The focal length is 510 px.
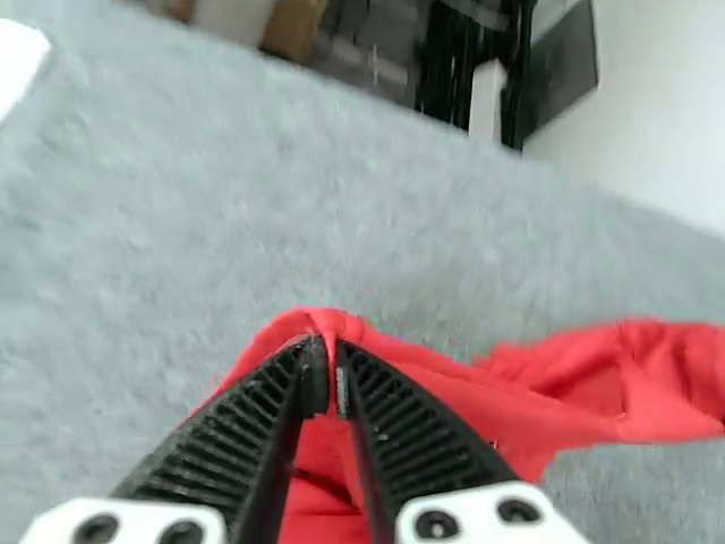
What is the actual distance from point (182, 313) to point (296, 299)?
8.0cm

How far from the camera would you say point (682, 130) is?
678mm

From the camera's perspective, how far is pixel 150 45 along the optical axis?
0.426 metres

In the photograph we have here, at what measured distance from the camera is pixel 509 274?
43.5cm

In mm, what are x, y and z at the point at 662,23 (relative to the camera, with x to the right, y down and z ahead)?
(440, -346, 724)

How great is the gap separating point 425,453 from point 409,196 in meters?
0.361

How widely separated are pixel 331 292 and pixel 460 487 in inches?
12.09

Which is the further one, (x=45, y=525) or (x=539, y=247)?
(x=539, y=247)

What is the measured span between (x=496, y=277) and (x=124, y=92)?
334 millimetres

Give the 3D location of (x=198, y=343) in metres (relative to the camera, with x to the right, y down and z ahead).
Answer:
(-0.104, 0.051, 0.350)

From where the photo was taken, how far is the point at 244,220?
1.283 ft

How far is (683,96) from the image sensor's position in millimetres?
682

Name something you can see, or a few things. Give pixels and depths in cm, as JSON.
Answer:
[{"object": "white wall", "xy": [656, 91], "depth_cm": 72.5}]

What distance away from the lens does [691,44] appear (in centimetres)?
67.7

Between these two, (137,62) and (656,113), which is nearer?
(137,62)

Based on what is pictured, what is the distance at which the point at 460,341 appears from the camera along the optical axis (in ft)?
1.313

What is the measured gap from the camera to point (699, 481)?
0.411m

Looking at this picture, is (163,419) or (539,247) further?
(539,247)
